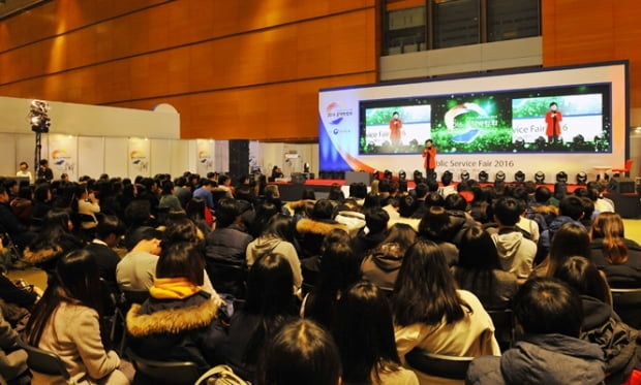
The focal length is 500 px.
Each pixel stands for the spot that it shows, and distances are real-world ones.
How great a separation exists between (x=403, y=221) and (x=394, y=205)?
3.31ft

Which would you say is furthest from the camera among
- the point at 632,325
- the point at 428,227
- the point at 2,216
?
the point at 2,216

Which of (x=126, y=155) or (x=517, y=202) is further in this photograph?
(x=126, y=155)

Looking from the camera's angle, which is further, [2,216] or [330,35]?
[330,35]

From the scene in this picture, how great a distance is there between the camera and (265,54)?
17.8m

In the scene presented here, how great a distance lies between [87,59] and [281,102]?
10.7m

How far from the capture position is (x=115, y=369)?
2.26m

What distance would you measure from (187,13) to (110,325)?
18.2 meters

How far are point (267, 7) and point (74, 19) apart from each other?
1074cm

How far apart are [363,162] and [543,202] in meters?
9.98

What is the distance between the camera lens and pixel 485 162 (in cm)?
1334

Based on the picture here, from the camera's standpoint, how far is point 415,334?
200 cm

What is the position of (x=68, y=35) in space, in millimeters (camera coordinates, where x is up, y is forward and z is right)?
(7244, 23031, -11605)

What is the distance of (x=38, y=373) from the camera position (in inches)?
81.9

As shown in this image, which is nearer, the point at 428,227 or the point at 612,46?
the point at 428,227

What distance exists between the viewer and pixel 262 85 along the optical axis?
59.1ft

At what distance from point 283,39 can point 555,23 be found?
8669 mm

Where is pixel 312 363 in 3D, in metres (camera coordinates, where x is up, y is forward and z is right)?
(-0.39, 1.13, -0.02)

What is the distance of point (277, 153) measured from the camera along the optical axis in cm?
1989

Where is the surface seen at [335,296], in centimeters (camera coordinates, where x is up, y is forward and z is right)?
(-48, 231, 7)

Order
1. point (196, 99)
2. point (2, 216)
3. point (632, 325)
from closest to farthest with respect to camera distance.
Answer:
point (632, 325)
point (2, 216)
point (196, 99)

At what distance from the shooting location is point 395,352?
1626 mm

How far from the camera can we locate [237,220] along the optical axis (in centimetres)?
424
